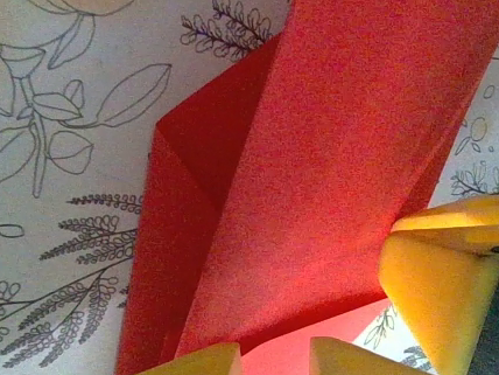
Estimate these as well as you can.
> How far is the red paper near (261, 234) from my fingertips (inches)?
1.2 inches
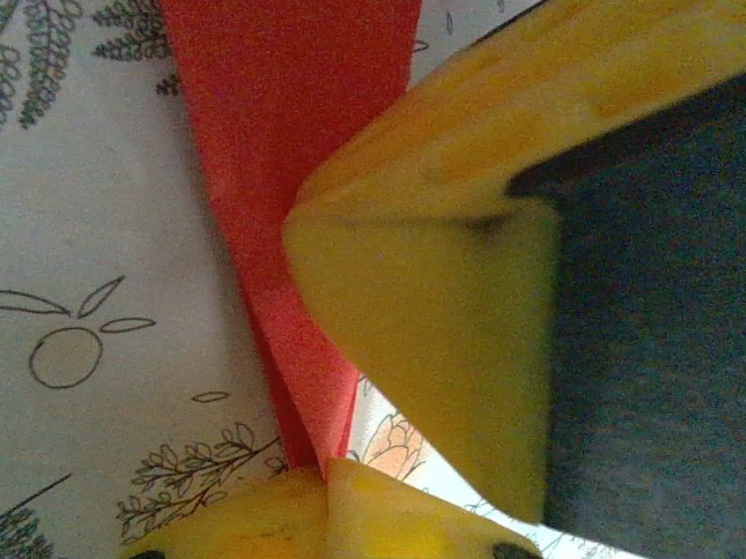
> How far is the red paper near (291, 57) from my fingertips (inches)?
2.8 inches
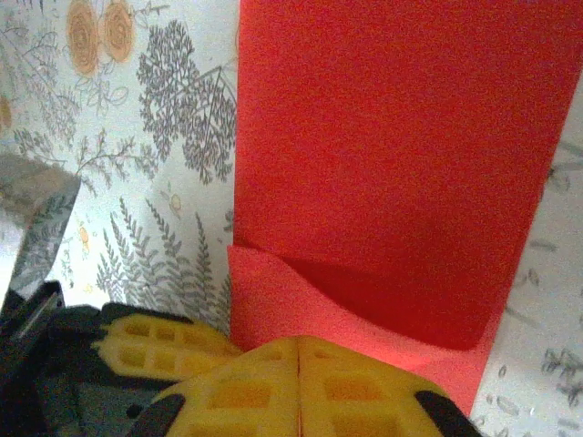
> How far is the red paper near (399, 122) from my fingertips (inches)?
2.7 inches
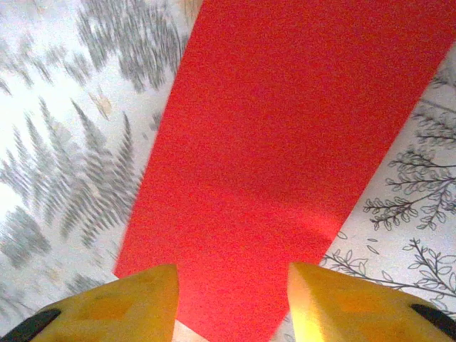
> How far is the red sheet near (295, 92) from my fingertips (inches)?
3.2 inches
